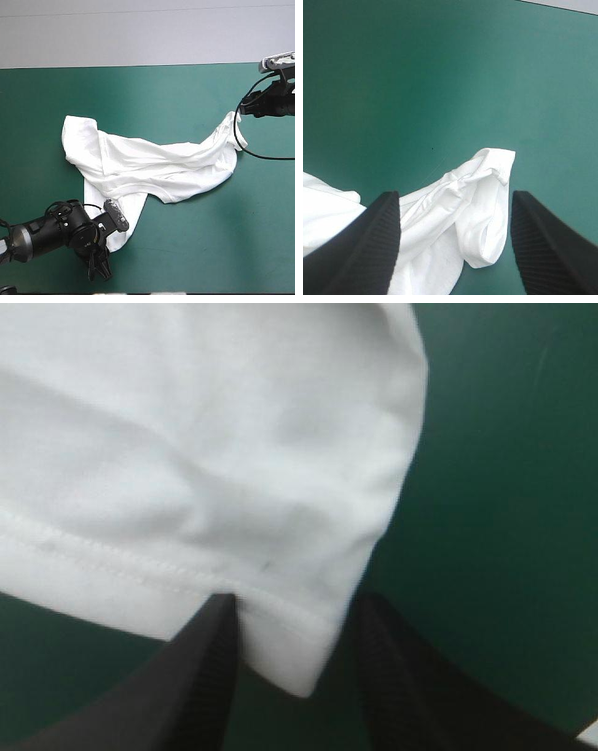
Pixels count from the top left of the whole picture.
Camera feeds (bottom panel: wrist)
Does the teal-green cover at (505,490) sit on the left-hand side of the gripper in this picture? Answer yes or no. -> no
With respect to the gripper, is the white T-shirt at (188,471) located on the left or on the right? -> left
